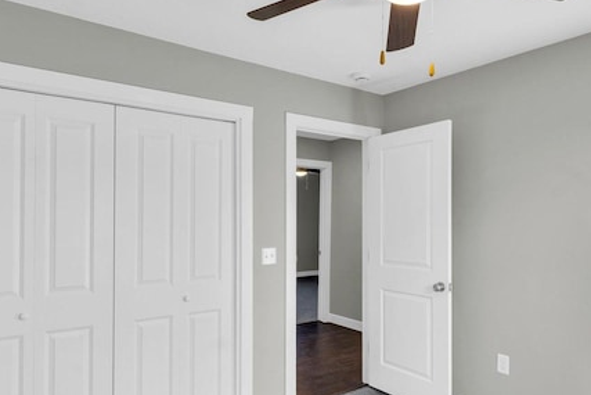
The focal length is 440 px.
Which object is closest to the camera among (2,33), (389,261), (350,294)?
(2,33)

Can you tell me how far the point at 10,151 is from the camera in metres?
2.22

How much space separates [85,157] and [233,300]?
1.26 meters

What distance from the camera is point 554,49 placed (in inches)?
106

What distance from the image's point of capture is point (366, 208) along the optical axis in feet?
12.1

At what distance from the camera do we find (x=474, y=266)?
3.08 m

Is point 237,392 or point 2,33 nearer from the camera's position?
point 2,33

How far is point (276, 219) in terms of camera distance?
10.2 feet

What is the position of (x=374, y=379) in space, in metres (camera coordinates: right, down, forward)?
(0.64, 1.46, 3.51)

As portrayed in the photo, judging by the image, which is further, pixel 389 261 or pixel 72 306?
pixel 389 261

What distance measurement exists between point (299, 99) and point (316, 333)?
3091 millimetres

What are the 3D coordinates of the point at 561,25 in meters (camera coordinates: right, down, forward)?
(1.46, -0.94, 2.43)

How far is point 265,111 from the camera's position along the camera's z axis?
307 cm

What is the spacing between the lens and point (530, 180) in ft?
9.10

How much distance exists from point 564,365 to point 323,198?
12.0 ft

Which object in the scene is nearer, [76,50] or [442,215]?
[76,50]

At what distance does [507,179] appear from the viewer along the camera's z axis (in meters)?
2.91

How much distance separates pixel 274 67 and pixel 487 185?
1.68 metres

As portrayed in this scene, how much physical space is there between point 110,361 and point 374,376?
205 cm

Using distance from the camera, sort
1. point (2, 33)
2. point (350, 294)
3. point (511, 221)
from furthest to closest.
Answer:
point (350, 294), point (511, 221), point (2, 33)

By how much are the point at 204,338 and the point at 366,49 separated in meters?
2.09

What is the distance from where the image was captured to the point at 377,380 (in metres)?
3.48

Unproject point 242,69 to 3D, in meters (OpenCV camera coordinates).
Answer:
(-0.35, -0.85, 2.99)
